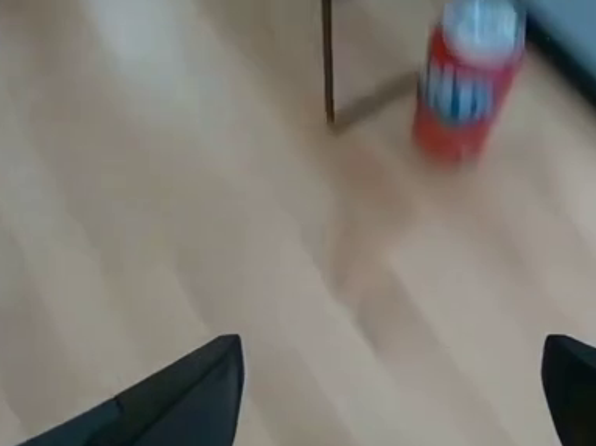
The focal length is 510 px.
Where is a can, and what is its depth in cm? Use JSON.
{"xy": [476, 48], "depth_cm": 32.2}
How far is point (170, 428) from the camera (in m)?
0.071
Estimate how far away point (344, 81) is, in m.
0.464
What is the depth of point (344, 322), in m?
0.379
